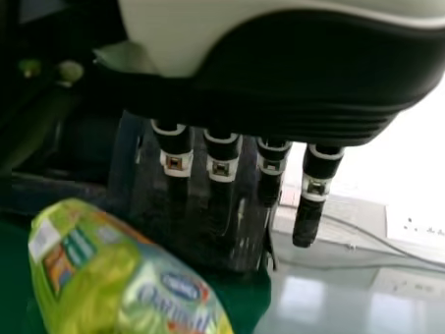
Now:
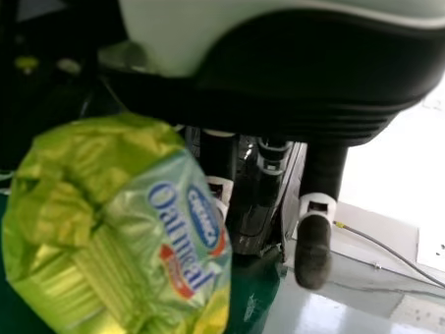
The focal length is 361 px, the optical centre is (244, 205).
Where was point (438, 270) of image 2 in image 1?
[408, 243]
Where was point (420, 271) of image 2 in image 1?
[391, 246]
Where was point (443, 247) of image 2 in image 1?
[410, 220]
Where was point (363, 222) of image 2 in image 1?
[333, 206]
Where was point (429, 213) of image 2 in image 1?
[394, 190]
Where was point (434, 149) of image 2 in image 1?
[392, 130]
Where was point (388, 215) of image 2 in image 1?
[355, 196]
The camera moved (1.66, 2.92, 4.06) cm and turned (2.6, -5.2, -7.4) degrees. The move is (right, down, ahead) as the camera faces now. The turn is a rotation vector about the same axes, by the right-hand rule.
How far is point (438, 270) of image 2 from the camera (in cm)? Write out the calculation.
In image 1: (408, 243)
Lens distortion: too large to triangulate
Estimated depth ≈ 57.8 cm
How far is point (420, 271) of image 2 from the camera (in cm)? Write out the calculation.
In image 1: (391, 246)
Lens distortion: too large to triangulate
Estimated depth ≈ 57.7 cm
